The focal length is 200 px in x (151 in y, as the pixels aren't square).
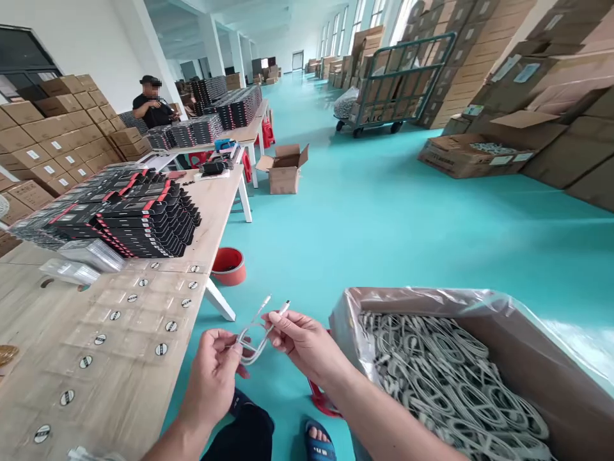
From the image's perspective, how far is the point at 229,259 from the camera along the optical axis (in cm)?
132.5

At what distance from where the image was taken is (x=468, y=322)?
0.733 meters

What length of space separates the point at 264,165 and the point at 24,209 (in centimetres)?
272.0

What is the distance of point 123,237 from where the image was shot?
0.585 m

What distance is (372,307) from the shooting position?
0.622 m

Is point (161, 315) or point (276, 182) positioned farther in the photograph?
point (276, 182)

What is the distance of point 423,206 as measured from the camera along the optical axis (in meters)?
2.385

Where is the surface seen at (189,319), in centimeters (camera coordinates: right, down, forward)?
(-35.0, 37.2, 55.9)

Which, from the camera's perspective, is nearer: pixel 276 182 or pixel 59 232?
pixel 59 232

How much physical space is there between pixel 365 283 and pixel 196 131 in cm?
228.1

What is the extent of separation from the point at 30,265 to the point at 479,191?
3511mm

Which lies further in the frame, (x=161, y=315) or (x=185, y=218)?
(x=185, y=218)

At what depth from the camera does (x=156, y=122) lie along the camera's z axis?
1923 mm

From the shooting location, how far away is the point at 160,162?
1737mm

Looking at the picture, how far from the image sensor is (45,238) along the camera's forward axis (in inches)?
20.58

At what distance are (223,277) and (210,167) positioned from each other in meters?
1.066

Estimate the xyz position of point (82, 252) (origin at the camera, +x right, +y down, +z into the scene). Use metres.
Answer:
(-0.790, 0.110, 0.506)

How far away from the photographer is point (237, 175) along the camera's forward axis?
4.351ft

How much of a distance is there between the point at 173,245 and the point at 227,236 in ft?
3.503

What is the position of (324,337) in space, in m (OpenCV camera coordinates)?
(0.018, 0.200, 0.326)

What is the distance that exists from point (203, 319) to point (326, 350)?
3.180 ft
